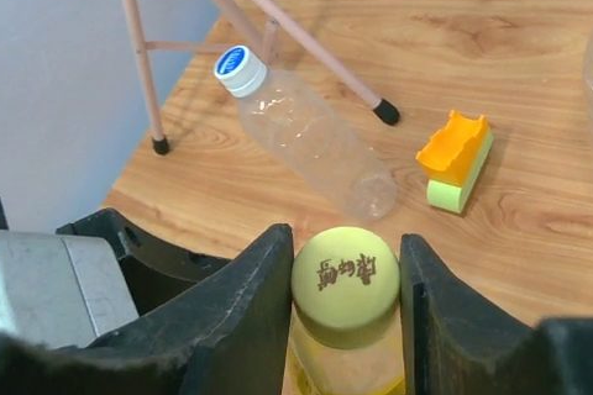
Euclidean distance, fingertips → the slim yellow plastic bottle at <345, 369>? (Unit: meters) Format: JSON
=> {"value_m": 0.037}
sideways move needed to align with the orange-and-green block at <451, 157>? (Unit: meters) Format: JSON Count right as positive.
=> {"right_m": 0.075}
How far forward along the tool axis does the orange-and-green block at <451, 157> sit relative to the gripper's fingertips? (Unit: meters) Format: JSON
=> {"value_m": 0.215}
